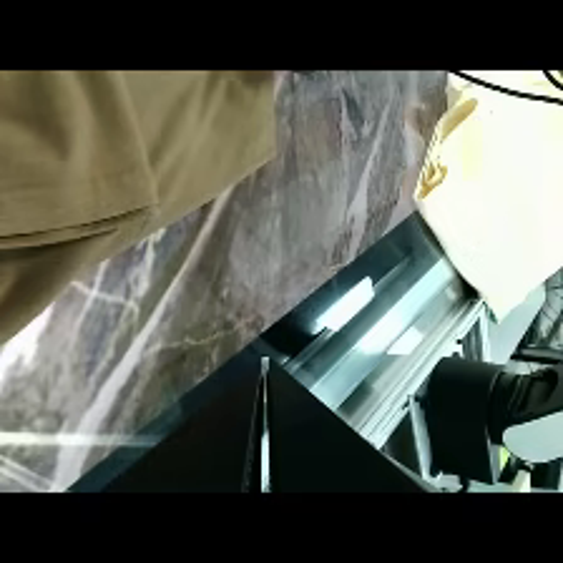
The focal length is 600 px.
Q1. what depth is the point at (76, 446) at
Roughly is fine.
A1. Approximately 375 millimetres.

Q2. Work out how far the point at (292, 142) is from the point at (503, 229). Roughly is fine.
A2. Approximately 389 millimetres.

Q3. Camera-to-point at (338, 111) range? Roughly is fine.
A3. Approximately 556 millimetres.

